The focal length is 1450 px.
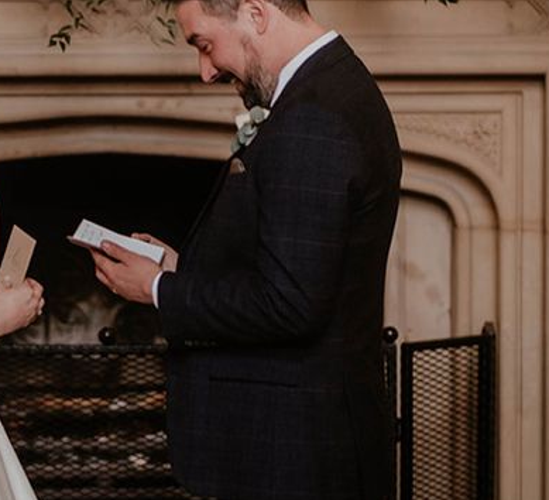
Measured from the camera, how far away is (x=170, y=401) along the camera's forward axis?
276cm

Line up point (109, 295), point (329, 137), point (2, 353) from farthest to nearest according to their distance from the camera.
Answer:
1. point (109, 295)
2. point (2, 353)
3. point (329, 137)

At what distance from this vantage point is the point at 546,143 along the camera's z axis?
142 inches

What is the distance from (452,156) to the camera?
3640 mm

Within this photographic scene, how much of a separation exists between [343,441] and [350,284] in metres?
0.29

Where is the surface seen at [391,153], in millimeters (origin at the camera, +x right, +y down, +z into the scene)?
(215, -177, 2667)

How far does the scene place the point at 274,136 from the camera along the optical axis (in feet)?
8.33

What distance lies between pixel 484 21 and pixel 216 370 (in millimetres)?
1314

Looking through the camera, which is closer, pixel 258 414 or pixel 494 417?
pixel 258 414

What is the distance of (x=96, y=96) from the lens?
3.56 meters

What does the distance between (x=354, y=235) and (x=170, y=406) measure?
50cm

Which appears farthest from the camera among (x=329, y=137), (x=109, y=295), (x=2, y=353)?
(x=109, y=295)

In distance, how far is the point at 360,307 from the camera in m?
2.70

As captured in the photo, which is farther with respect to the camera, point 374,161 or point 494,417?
point 494,417

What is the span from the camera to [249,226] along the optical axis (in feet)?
8.71

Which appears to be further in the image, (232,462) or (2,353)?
(2,353)

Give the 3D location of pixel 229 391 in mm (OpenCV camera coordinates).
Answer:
(-83, 261, 2689)

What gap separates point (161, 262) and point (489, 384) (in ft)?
3.49

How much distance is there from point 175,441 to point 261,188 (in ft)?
1.73

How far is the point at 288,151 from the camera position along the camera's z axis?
2507mm

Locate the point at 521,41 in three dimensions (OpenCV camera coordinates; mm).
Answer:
(603, -509, 3553)

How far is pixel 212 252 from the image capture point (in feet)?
8.93

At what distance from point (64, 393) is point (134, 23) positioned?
3.04 feet
